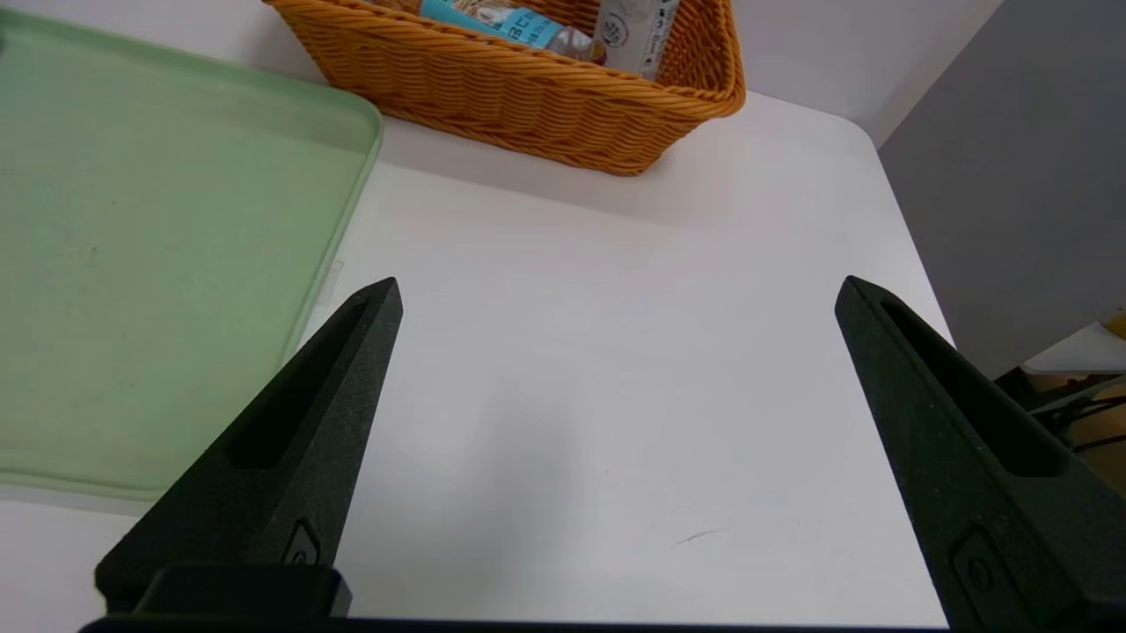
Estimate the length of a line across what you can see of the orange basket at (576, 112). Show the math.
Physical size ~ 25.5 cm
Edges: (337, 87), (744, 87)
Size in pixels = 744 - 337 = 407 px
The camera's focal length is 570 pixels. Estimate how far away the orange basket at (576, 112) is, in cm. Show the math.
Depth = focal length * physical size / size in pixels = 570 * 25.5 / 407 = 35.7 cm
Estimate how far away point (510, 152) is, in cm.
39.0
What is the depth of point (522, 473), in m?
0.262
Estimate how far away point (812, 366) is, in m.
0.342
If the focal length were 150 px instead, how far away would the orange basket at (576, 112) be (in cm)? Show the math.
Depth = focal length * physical size / size in pixels = 150 * 25.5 / 407 = 9.4 cm
